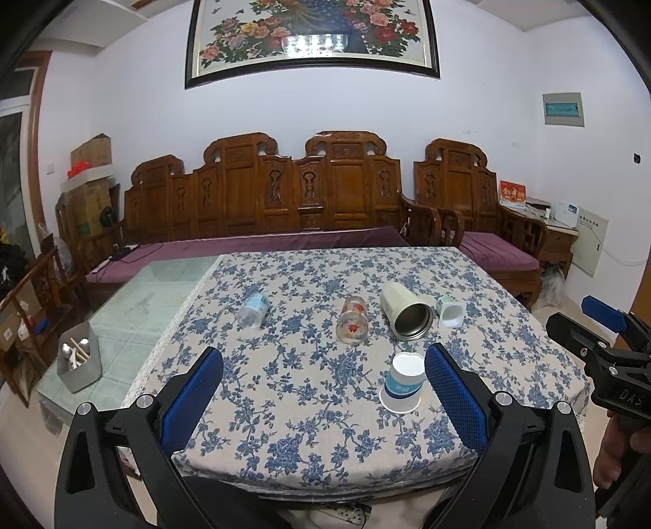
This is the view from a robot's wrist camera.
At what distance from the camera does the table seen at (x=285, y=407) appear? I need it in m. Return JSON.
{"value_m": 0.362}
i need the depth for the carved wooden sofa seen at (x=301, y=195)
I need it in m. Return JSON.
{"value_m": 1.524}
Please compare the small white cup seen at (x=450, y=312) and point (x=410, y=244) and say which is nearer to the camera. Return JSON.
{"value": "small white cup seen at (x=450, y=312)"}
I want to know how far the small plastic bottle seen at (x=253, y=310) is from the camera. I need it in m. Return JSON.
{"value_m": 0.525}
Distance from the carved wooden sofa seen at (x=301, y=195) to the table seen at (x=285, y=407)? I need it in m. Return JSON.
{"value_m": 1.372}
